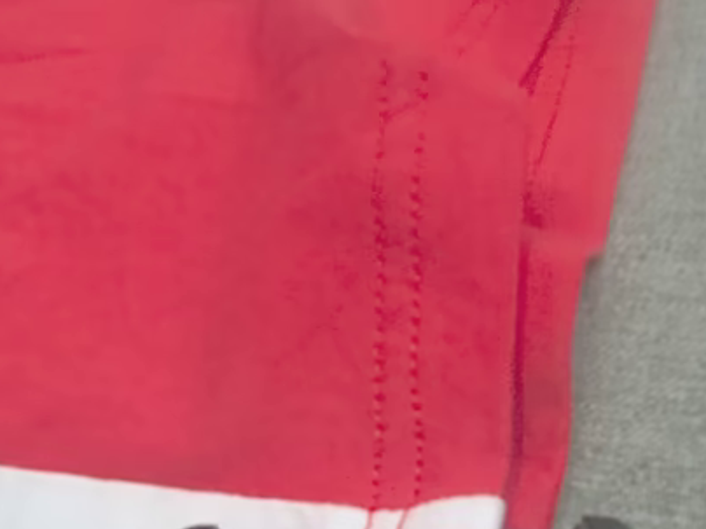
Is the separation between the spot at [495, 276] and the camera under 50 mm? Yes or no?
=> No.
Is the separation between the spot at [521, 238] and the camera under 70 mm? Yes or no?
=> No.
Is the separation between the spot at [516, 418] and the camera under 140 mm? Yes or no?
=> Yes.
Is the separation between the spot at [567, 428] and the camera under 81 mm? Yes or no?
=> No.
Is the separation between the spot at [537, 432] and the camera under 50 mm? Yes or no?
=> No.
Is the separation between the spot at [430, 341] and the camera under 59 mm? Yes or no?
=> No.
